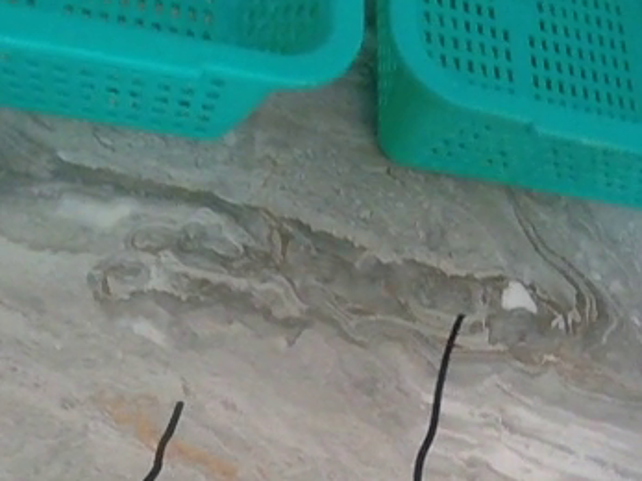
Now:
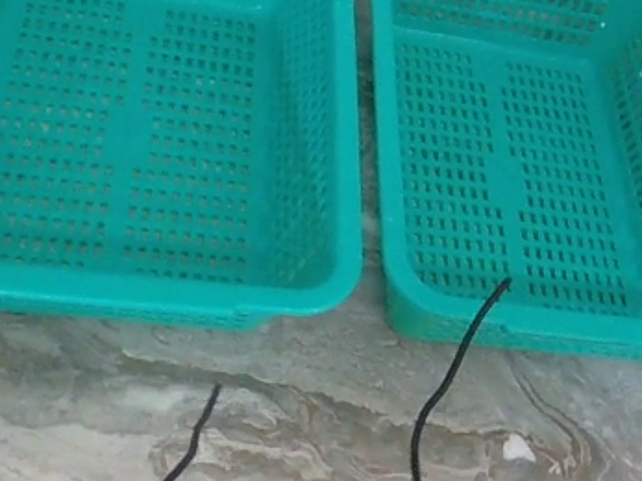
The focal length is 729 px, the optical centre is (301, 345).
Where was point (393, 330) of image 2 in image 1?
[383, 155]
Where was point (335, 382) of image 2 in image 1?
[314, 208]
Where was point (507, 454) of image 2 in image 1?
[506, 302]
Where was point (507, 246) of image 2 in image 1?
[515, 73]
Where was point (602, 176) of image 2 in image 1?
[621, 7]
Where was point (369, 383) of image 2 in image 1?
[353, 213]
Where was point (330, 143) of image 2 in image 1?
out of view
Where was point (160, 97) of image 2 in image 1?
out of view
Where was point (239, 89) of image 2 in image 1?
out of view
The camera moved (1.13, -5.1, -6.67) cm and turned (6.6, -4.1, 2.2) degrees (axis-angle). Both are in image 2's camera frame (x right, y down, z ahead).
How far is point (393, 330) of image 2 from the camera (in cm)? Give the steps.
In image 1: (383, 155)
Lens distortion: small
Corrected for the turn = (383, 155) rotated by (-6.6, 4.1, -2.2) degrees = (428, 237)
Parallax in y = 237 - 330 = -93 px
Pixels from centre = 237 - 345 = -108 px
Depth = (focal length * move down - pixels from centre * move ahead) / parallax = (729 * (-5.1) - (-108) * (-6.67)) / (-93) = (-3717.9 - 720.36) / (-93) = -4438.26 / (-93) = 47.7 cm
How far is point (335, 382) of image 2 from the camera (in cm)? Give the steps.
In image 1: (314, 208)
Lens distortion: small
Corrected for the turn = (314, 208) rotated by (-6.6, 4.1, -2.2) degrees = (362, 292)
Parallax in y = 292 - 382 = -90 px
Pixels from centre = 292 - 345 = -53 px
Depth = (focal length * move down - pixels from centre * move ahead) / parallax = (729 * (-5.1) - (-53) * (-6.67)) / (-90) = (-3717.9 - 353.51) / (-90) = -4071.41 / (-90) = 45.2 cm
